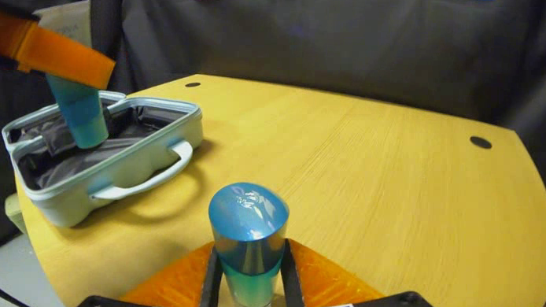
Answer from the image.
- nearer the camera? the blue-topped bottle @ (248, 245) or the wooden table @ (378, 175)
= blue-topped bottle
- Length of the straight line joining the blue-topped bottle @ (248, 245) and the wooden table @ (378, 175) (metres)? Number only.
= 0.363
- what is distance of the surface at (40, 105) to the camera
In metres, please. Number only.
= 0.830
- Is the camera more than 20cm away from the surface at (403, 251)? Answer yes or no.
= yes
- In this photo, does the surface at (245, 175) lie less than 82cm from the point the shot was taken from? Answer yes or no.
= yes
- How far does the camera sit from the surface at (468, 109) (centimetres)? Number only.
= 59.9
